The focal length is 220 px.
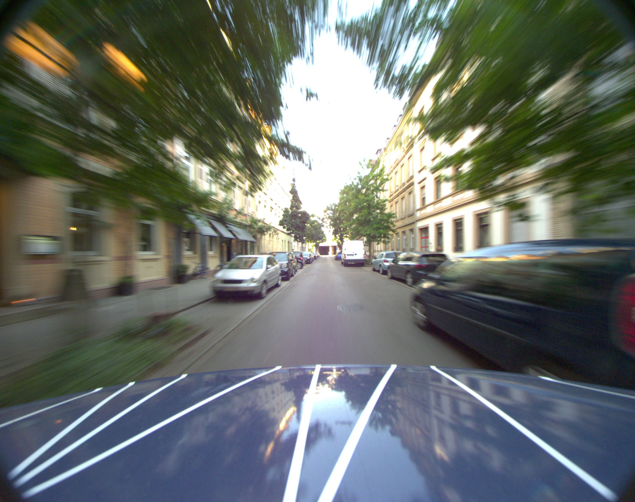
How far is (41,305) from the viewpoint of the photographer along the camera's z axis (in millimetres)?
5247

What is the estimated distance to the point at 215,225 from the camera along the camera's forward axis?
13.4 metres

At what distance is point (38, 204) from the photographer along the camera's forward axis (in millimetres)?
5266

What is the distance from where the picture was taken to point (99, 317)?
537cm

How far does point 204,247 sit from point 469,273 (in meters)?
12.4

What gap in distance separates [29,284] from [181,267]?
16.3 ft

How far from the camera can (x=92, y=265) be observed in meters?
6.44

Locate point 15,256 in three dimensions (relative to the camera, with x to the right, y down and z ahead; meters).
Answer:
(-6.62, 0.06, 4.87)

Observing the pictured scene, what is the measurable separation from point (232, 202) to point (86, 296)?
32.9 ft

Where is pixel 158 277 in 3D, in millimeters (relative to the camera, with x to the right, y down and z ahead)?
(-6448, 942, 8960)

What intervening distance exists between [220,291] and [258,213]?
1593 centimetres

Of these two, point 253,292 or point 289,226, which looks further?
point 289,226

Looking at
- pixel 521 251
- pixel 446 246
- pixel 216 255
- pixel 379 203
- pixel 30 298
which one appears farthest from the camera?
pixel 379 203

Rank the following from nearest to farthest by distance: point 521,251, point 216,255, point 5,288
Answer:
point 5,288 → point 521,251 → point 216,255

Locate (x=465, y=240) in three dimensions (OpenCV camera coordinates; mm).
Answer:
(8656, -791, 13114)

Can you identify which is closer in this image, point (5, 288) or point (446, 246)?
point (5, 288)

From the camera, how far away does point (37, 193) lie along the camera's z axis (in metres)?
5.25

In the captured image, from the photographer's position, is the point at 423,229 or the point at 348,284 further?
the point at 423,229

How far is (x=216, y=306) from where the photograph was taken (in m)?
7.00

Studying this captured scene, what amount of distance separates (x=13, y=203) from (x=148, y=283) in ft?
13.9

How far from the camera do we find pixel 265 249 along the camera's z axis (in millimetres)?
25102

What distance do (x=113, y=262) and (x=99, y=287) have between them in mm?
844

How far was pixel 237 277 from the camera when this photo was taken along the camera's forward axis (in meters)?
7.12
